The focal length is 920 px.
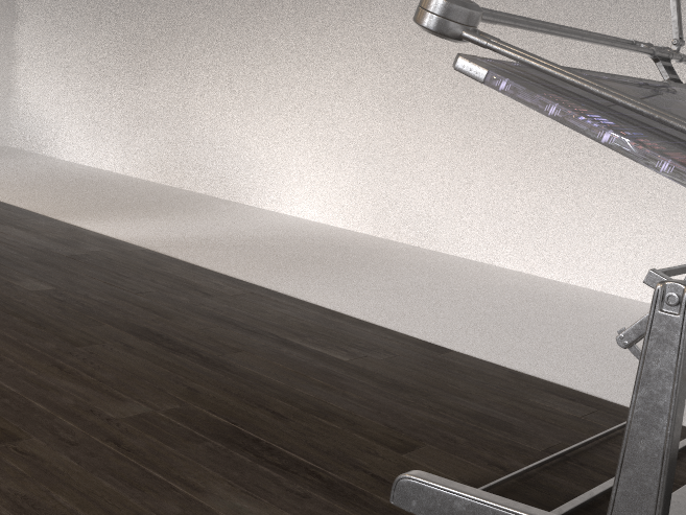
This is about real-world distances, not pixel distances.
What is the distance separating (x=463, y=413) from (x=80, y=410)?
1.01m

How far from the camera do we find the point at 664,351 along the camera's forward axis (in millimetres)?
1549

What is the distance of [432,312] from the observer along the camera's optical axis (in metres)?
3.64

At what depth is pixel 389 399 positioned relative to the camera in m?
2.57

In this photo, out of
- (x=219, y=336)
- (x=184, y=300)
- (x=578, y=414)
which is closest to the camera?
(x=578, y=414)

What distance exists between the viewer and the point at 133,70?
21.8ft

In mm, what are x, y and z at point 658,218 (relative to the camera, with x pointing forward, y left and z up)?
(4245, -1400, 174)

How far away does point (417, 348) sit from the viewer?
3111 mm

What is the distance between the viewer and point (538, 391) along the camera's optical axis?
281 centimetres

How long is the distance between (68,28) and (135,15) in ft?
2.87

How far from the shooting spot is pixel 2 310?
116 inches

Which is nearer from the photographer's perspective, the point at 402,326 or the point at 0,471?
the point at 0,471

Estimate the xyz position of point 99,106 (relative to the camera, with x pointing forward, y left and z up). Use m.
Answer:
(6.93, 1.86, 1.16)

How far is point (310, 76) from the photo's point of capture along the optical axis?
5.52 metres

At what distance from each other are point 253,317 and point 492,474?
4.29 ft

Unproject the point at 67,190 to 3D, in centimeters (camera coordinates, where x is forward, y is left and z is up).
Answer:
(570, 173, 42)

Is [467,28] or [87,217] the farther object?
[87,217]

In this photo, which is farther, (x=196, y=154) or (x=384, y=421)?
(x=196, y=154)

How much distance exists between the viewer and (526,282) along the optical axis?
445cm

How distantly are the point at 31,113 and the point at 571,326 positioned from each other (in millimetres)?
5425

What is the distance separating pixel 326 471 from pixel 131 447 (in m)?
0.44

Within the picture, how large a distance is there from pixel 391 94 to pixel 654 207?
5.20 feet

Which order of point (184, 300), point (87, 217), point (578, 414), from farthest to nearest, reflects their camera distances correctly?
point (87, 217), point (184, 300), point (578, 414)
